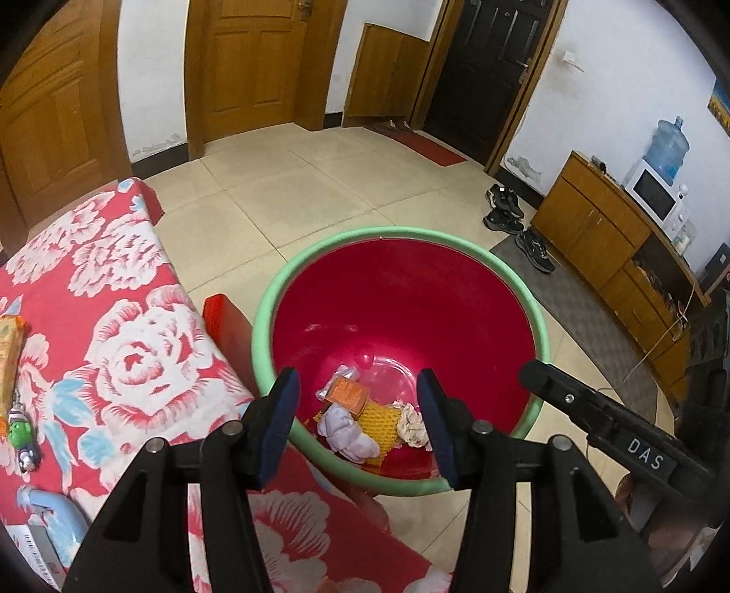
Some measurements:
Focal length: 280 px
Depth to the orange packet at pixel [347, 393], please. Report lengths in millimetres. approximately 349 mm
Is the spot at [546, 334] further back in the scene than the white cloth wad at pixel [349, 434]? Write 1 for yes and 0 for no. 0
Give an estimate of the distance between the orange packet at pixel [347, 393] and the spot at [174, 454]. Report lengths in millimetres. approximately 296 mm
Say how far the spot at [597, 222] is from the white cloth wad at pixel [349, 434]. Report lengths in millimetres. approximately 1553 mm
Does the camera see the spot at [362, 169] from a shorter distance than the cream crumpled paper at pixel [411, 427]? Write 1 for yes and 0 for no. 0
